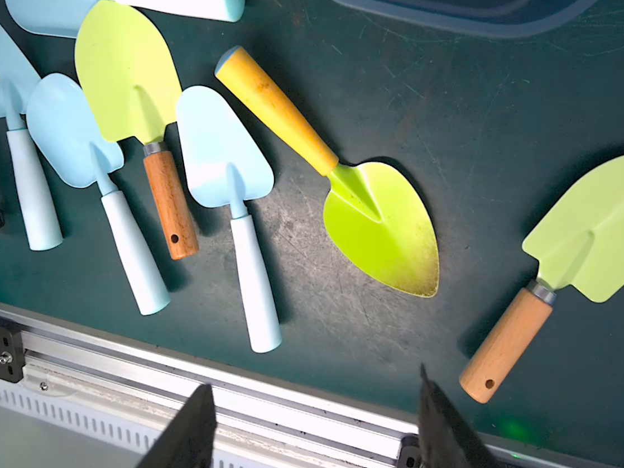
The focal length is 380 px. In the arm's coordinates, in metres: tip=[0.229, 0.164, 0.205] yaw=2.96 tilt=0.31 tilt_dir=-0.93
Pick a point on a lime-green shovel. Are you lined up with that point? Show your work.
Lime-green shovel: at (612, 223)
Going straight down, the gripper lands at: (378, 204)
Error right in the image ~ 0.152 m
Error up in the image ~ -0.003 m
Image right, in the arm's axes = (cos(yaw), sin(yaw)) = (cos(2.96), sin(2.96)) = (-0.984, 0.181)
Image up, in the arm's axes = (-sin(yaw), cos(yaw)) = (-0.181, -0.984)
Move = error right * image right + error up * image up = 0.152 * (-0.984, 0.181) + (-0.003) * (-0.181, -0.984) = (-0.149, 0.030) m
New position = tip + move = (0.229, 0.164) + (-0.149, 0.030) = (0.080, 0.194) m
Length of the move = sqrt((-0.149)**2 + 0.030**2) = 0.152 m
Lined up (within 0.02 m)? 0.152 >= 0.02, so no
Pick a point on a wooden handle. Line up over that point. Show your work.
Wooden handle: at (518, 325)
Going straight down, the gripper lands at: (378, 204)
Error right in the image ~ 0.100 m
Error up in the image ~ -0.071 m
Image right, in the arm's axes = (cos(yaw), sin(yaw)) = (cos(2.96), sin(2.96)) = (-0.984, 0.181)
Image up, in the arm's axes = (-sin(yaw), cos(yaw)) = (-0.181, -0.984)
Move = error right * image right + error up * image up = 0.100 * (-0.984, 0.181) + (-0.071) * (-0.181, -0.984) = (-0.086, 0.088) m
New position = tip + move = (0.229, 0.164) + (-0.086, 0.088) = (0.143, 0.252) m
Length of the move = sqrt((-0.086)**2 + 0.088**2) = 0.123 m
Already lined up (within 0.02 m)? 0.123 >= 0.02, so no
